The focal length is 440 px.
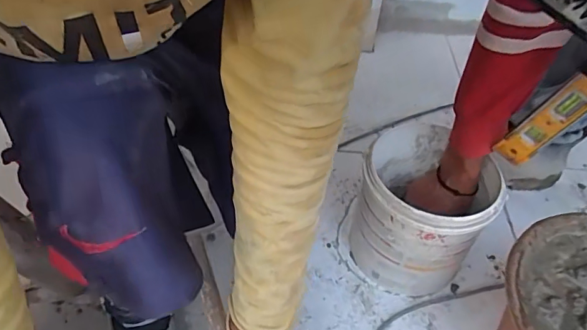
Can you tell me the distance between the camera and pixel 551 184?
0.810 m

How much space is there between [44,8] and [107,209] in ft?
0.438

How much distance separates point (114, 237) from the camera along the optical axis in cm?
30.8

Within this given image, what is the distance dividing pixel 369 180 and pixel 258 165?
10.02 inches

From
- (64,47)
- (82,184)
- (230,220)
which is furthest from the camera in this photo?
(230,220)

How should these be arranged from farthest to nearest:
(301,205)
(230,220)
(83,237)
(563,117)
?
(230,220) > (563,117) > (301,205) > (83,237)

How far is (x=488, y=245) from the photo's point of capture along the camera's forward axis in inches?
29.80

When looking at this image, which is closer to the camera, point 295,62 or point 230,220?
point 295,62

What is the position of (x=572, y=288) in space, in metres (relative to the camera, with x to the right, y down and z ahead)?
(0.311, 0.137, 0.492)

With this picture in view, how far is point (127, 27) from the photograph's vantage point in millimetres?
268

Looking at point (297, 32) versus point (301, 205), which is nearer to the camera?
point (297, 32)

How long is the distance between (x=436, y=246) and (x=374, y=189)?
109mm

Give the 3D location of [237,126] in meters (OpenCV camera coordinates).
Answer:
(-0.046, -0.032, 0.367)

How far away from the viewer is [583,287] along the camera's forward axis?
1.613 feet

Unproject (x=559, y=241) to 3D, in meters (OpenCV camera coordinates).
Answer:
(0.320, 0.092, 0.530)

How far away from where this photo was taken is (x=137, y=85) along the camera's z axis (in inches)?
12.15

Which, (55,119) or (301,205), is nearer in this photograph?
(55,119)

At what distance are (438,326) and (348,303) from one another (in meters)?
0.132

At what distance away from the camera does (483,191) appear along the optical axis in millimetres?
632

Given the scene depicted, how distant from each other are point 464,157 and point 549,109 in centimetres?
12.0

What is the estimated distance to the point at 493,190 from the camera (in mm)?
616

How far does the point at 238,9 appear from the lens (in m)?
0.327

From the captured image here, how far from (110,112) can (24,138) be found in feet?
0.198
